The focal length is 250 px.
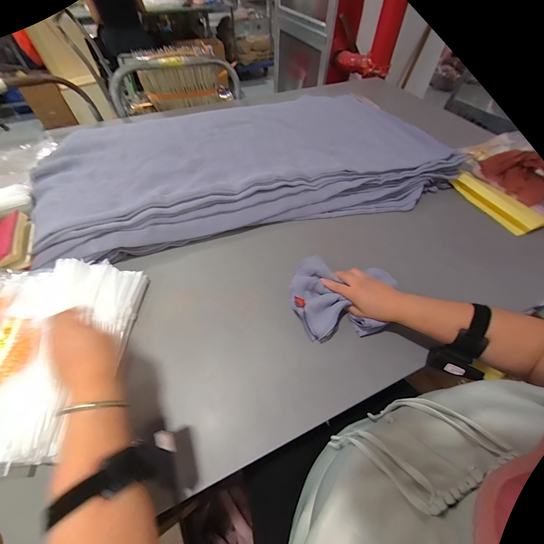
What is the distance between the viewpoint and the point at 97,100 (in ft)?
4.873

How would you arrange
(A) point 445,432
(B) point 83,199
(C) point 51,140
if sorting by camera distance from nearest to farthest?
(A) point 445,432 → (B) point 83,199 → (C) point 51,140

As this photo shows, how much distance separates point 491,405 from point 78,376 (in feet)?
1.431

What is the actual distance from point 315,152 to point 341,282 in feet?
1.614

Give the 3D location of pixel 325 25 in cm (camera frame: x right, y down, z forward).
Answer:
(30.8, -142.6, 143.7)

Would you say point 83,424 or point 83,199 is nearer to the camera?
point 83,424

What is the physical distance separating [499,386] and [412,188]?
575 millimetres

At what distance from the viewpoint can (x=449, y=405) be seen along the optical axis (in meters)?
0.259

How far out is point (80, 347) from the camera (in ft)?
0.961

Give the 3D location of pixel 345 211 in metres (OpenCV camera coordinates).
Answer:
(0.195, -0.161, 0.660)

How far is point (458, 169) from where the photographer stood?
70.0 cm

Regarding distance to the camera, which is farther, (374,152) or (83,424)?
(374,152)

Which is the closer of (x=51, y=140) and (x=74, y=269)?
(x=74, y=269)

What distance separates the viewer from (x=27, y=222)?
1.832ft

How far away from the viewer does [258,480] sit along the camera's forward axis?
416 millimetres

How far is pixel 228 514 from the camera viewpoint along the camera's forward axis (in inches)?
29.52

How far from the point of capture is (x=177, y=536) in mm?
576

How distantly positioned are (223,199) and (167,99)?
759mm

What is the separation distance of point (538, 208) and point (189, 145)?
3.125 feet

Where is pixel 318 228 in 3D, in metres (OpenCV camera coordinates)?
(0.115, -0.107, 0.612)

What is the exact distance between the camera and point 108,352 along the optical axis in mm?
319

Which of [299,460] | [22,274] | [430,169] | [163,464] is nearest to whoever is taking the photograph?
[163,464]

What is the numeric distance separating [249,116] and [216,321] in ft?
2.409
